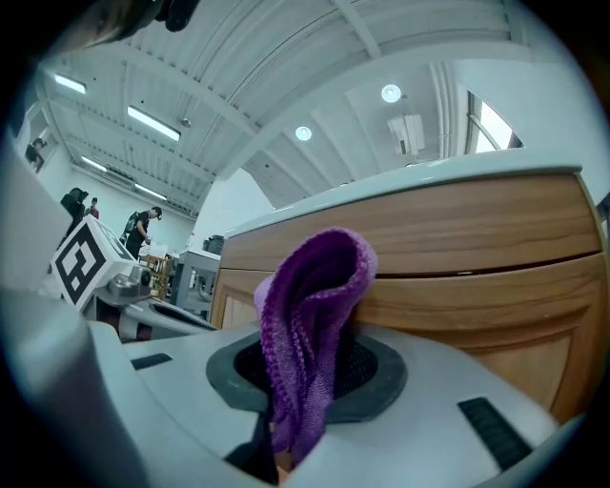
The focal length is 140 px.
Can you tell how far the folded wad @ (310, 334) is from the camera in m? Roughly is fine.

0.07 m

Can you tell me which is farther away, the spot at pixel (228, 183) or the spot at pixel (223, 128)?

The spot at pixel (228, 183)

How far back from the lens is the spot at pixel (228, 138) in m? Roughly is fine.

2.03 m

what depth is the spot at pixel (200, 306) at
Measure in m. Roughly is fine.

0.82 m

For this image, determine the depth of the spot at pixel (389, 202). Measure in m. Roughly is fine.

0.11 m

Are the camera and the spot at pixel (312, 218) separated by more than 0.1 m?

Yes

